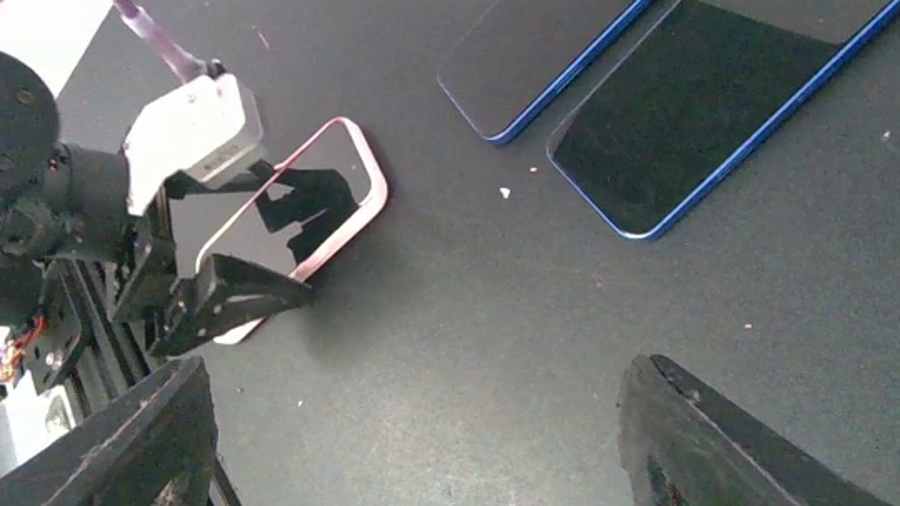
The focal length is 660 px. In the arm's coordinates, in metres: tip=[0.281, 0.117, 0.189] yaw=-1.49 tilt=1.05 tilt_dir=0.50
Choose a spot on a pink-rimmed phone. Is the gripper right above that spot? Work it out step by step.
Pink-rimmed phone: at (325, 192)
Spot straight below the gripper: (718, 446)
Gap right in the image ≈ -0.196 m
Gap up in the image ≈ 0.150 m
Image right, in the arm's axes = (cos(yaw), sin(yaw)) = (cos(-1.49), sin(-1.49)) = (0.081, -0.997)
Image up, in the arm's axes = (-sin(yaw), cos(yaw)) = (0.997, 0.081)
Move = gap right × image right + gap up × image up = -0.196 × (0.081, -0.997) + 0.150 × (0.997, 0.081) = (0.134, 0.208) m
New position = tip + move = (0.281, 0.117) + (0.134, 0.208) = (0.415, 0.325) m
Distance to move = √(0.134² + 0.208²) = 0.247 m
Lined up (within 0.02 m)? 0.247 ≥ 0.02, so no
